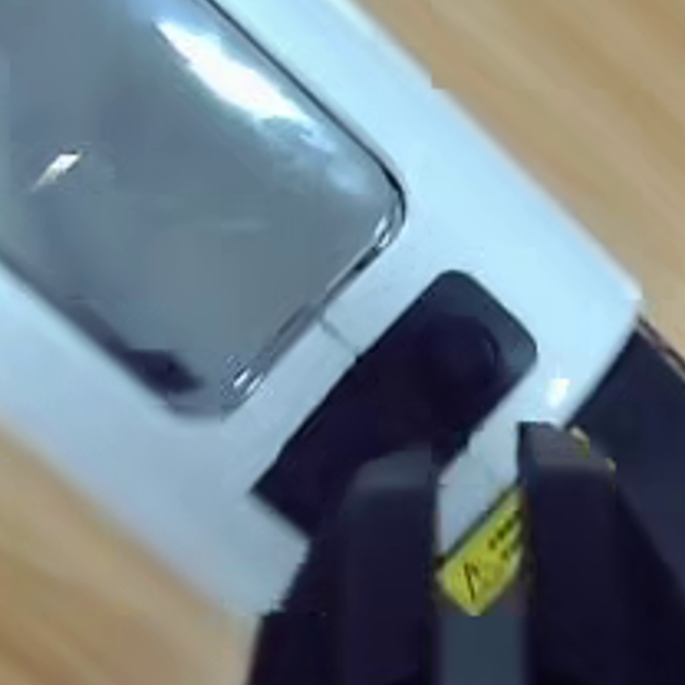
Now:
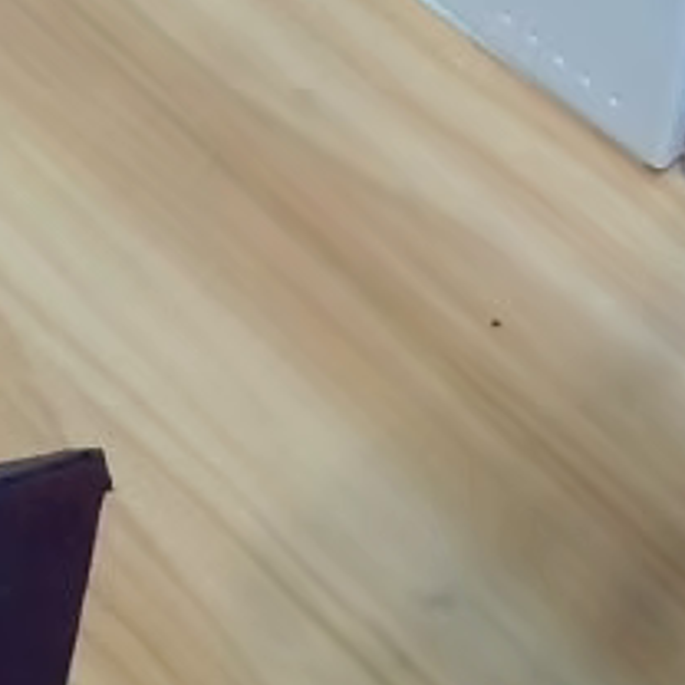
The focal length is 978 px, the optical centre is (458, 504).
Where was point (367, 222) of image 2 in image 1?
[37, 618]
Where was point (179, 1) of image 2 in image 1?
out of view
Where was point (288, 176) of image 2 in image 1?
out of view
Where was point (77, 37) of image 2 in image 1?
out of view
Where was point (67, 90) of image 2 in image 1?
out of view
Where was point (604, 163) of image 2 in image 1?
hidden
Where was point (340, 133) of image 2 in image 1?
[0, 522]
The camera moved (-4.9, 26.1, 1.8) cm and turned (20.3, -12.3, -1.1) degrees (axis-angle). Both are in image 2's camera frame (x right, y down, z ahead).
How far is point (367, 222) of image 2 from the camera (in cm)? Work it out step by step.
Same point in image 1: (37, 618)
Lens distortion: small
Without the rotation = (37, 618) rotated by (-20.3, 12.3, 1.1) degrees = (233, 973)
Parallax in y = 973 - 222 = 751 px
Pixels from centre = 973 - 504 = 469 px
Depth = (focal length · move down - pixels from centre · move ahead) / parallax = (978 · 26.1 - 469 · 1.8) / 751 = (25525.8 - 844.2) / 751 = 24681.6 / 751 = 32.9 cm
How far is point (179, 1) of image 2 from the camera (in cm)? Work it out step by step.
Same point in image 1: out of view, so can't triangulate
Estimated depth ≈ 36.1 cm
